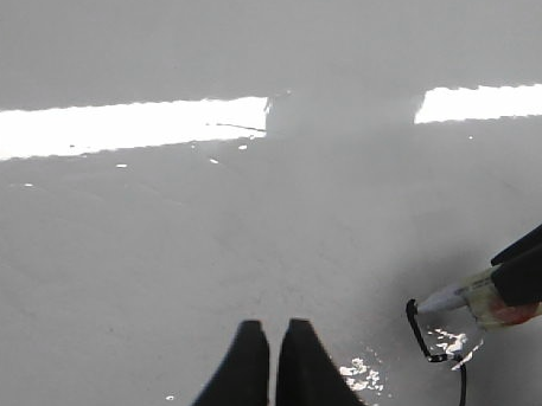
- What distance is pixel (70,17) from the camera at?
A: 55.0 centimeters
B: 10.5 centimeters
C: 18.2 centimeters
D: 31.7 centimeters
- D: 31.7 centimeters
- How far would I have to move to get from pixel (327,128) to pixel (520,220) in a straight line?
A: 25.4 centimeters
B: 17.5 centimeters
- B: 17.5 centimeters
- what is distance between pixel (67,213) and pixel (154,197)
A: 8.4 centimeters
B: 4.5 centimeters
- B: 4.5 centimeters
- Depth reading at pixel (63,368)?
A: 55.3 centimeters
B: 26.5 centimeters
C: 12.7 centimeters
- B: 26.5 centimeters
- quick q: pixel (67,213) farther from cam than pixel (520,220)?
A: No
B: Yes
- A: No
